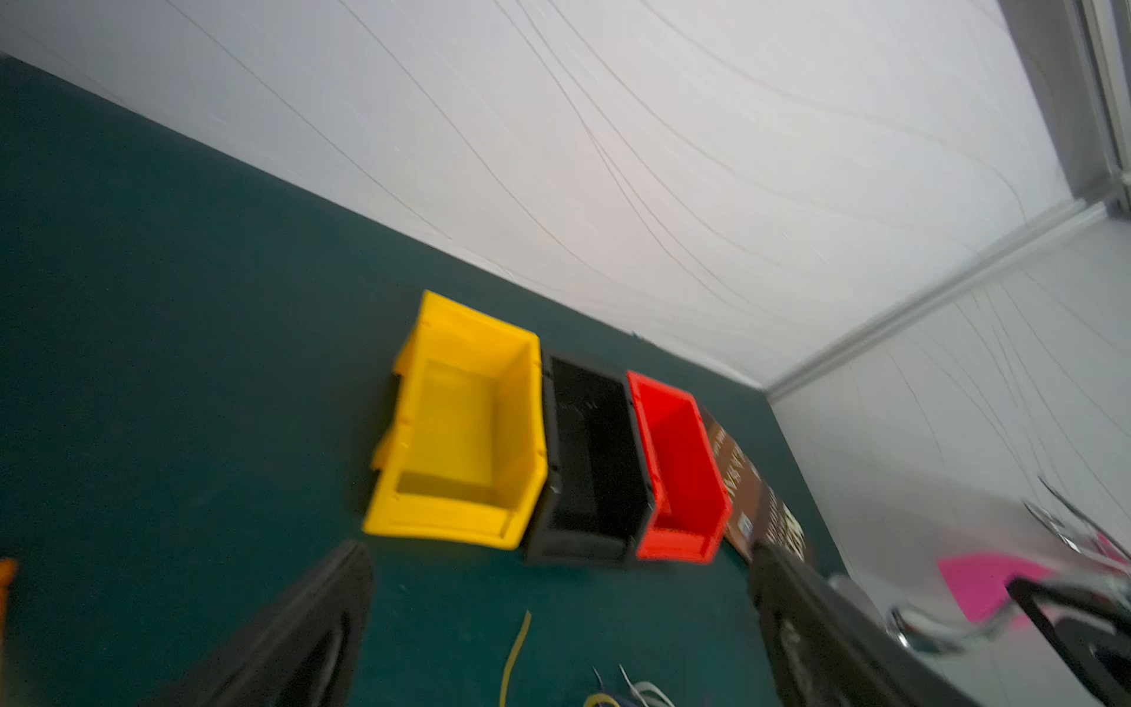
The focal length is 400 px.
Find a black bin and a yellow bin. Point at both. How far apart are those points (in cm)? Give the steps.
Black bin: at (594, 504), depth ≈ 42.8 cm
Yellow bin: at (461, 450), depth ≈ 37.2 cm
Difference across the image ≈ 14.7 cm
Depth difference = 42.8 − 37.2 = 5.6 cm
Total distance = √(difference across the image² + depth difference²) = √(14.7² + 5.6²) = 15.7 cm
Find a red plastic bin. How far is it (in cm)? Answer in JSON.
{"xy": [693, 499], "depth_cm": 47.5}
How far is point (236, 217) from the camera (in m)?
0.37
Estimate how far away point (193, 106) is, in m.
0.38
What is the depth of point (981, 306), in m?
0.66
